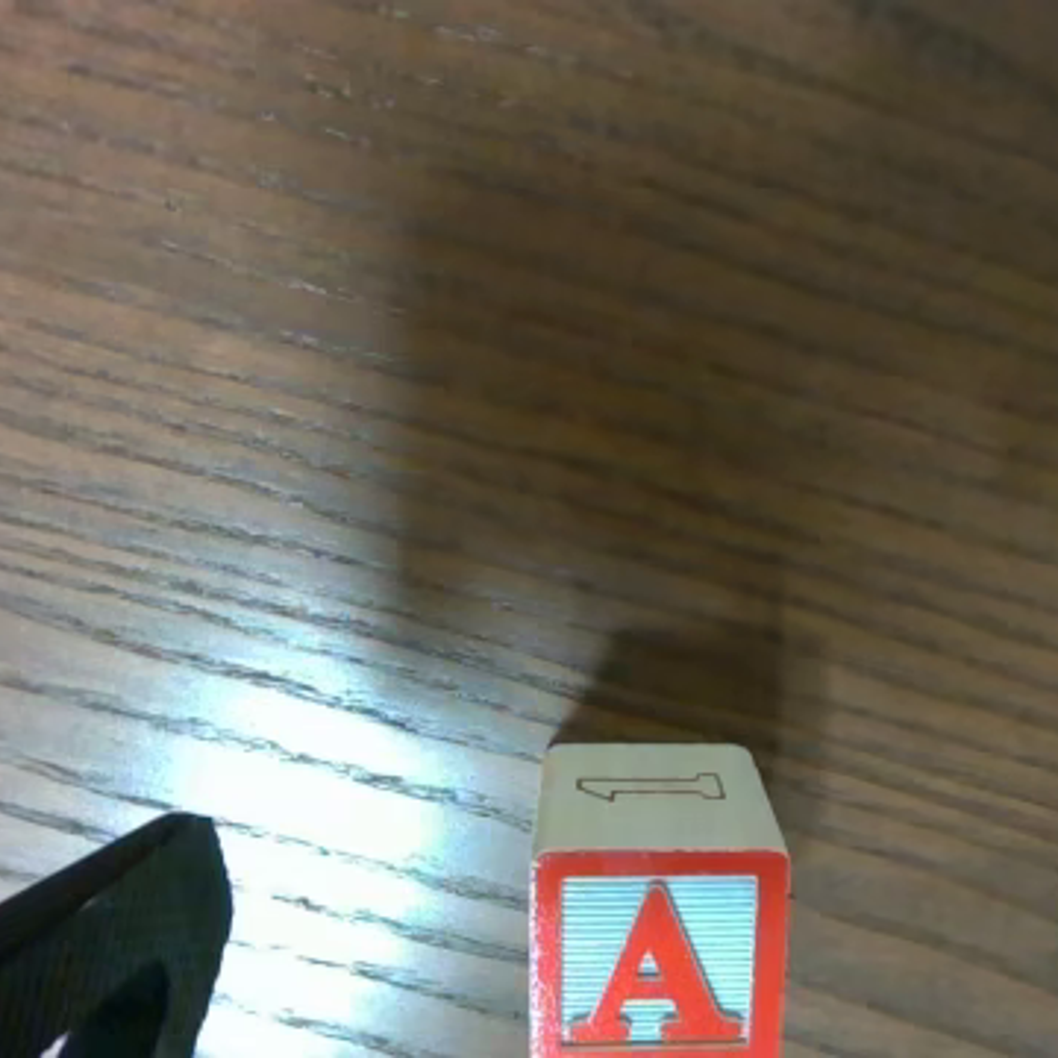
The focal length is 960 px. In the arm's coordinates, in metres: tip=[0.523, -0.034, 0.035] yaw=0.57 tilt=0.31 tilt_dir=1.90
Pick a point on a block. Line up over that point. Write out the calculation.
Block: at (662, 853)
Where the gripper would land: (616, 775)
Error right in the picture ≈ 0.005 m
Error up in the picture ≈ -0.005 m
Picture right, in the arm's axes = (cos(yaw), sin(yaw)) = (cos(0.57), sin(0.57)) = (0.842, 0.540)
Picture up, in the arm's axes = (-sin(yaw), cos(yaw)) = (-0.540, 0.842)
Move = error right × picture right + error up × picture up = 0.005 × (0.842, 0.540) + (-0.005) × (-0.540, 0.842) = (0.007, -0.002) m
Target = tip + move = (0.523, -0.034) + (0.007, -0.002) = (0.530, -0.036) m
Length of the move = √(0.007² + (-0.002)²) = 0.007 m
Lined up to begin with (within 0.02 m)? 0.007 < 0.02, so yes
